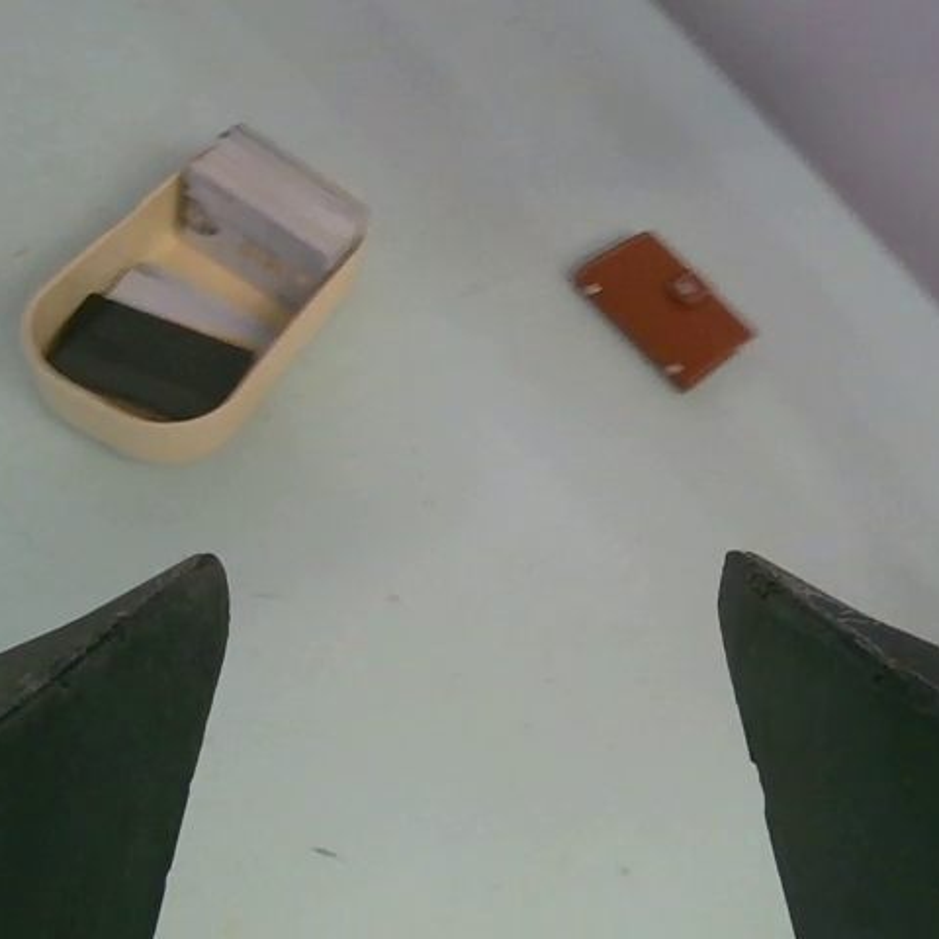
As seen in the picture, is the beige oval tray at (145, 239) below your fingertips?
No.

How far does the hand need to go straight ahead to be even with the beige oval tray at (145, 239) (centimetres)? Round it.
It's 29 centimetres.

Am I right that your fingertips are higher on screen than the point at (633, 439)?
No.

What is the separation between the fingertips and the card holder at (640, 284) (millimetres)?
431 millimetres away.

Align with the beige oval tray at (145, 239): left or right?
left

